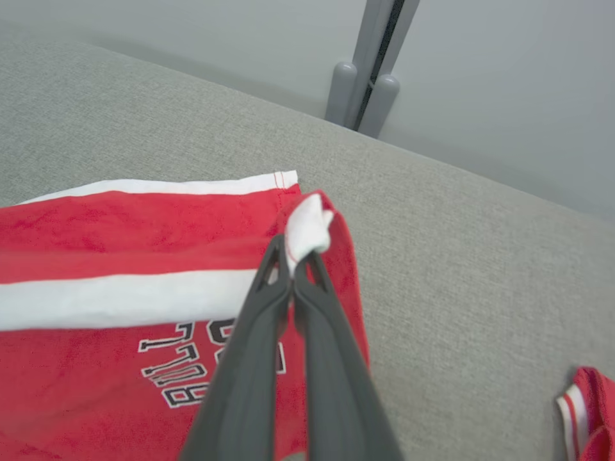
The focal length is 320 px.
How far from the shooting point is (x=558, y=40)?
364 mm

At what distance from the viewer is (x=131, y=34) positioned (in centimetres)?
59.3

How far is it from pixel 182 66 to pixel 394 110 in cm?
42.4

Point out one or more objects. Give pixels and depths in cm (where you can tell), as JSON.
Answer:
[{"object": "grey post", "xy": [364, 77], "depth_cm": 50.3}, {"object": "garment", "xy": [79, 257]}]

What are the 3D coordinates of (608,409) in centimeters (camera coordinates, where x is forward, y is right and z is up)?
(16.9, 16.5, -9.8)

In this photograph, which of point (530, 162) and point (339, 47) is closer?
point (339, 47)

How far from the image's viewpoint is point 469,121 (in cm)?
49.9

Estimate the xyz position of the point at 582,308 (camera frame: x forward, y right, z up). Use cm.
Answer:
(22.5, 19.7, -5.6)

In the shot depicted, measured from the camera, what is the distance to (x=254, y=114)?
0.936ft

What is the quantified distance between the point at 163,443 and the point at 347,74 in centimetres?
51.2

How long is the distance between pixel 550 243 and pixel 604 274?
0.150ft

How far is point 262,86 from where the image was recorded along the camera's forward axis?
1.919 feet

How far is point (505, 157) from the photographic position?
0.527m

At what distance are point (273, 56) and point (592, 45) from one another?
43.1 cm

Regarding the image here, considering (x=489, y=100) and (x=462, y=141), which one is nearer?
(x=489, y=100)

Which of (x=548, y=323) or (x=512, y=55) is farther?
(x=512, y=55)

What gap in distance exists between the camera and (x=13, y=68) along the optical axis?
278 mm

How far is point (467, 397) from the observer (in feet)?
0.612
